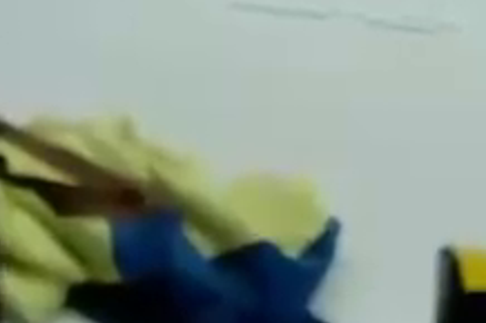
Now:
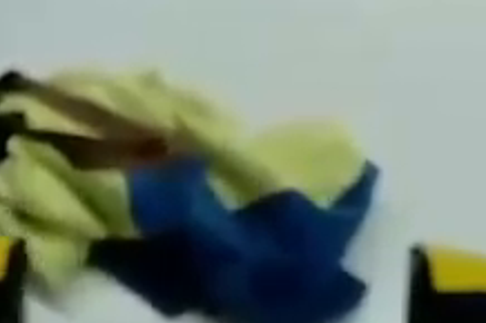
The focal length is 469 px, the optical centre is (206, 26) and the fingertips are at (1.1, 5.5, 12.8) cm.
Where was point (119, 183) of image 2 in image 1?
[102, 230]
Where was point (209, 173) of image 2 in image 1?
[185, 223]
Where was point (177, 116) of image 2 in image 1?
[151, 168]
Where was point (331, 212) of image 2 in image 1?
[298, 262]
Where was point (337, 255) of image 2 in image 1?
[303, 302]
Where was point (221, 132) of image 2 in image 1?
[194, 184]
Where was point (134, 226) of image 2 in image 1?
[117, 270]
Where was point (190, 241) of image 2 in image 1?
[171, 285]
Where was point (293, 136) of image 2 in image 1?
[262, 190]
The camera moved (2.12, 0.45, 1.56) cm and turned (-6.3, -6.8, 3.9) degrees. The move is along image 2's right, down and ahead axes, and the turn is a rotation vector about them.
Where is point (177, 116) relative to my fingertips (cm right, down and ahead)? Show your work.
Match in image 1: (151, 168)
Lens distortion: small
Corrected for the turn = (151, 168) rotated by (6.3, 6.8, -3.9) degrees = (215, 114)
Parallax in x = 215 - 177 = 38 px
Pixels from centre = 215 - 206 = 9 px
Depth = (focal length * move right - pixels from centre * move ahead) / parallax = (469 * 2.12 - 9 * 1.56) / 38 = (994.28 - 14.04) / 38 = 980.24 / 38 = 25.8 cm
Right of the camera = (x - centre x) * depth / focal length = (177 - 206) * 25.8 / 469 = -1.6 cm
Down from the camera = (y - centre y) * depth / focal length = (116 - 26) * 25.8 / 469 = 5.0 cm
Offset = (right, down, depth) - fingertips = (-1.6, 5.0, 25.8) - (1.1, 5.5, 12.8) = (-2.7, -0.5, 13.0) cm
Between the fingers? no
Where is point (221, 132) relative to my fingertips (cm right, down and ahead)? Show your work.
Match in image 1: (194, 184)
Lens distortion: small
Corrected for the turn = (194, 184) rotated by (6.3, 6.8, -3.9) degrees = (258, 128)
Parallax in x = 258 - 221 = 37 px
Pixels from centre = 258 - 206 = 52 px
Depth = (focal length * move right - pixels from centre * move ahead) / parallax = (469 * 2.12 - 52 * 1.56) / 37 = (994.28 - 81.12) / 37 = 913.16 / 37 = 24.7 cm
Right of the camera = (x - centre x) * depth / focal length = (221 - 206) * 24.7 / 469 = 0.8 cm
Down from the camera = (y - centre y) * depth / focal length = (132 - 26) * 24.7 / 469 = 5.6 cm
Offset = (right, down, depth) - fingertips = (0.8, 5.6, 24.7) - (1.1, 5.5, 12.8) = (-0.3, 0.1, 11.9) cm
Between the fingers? no
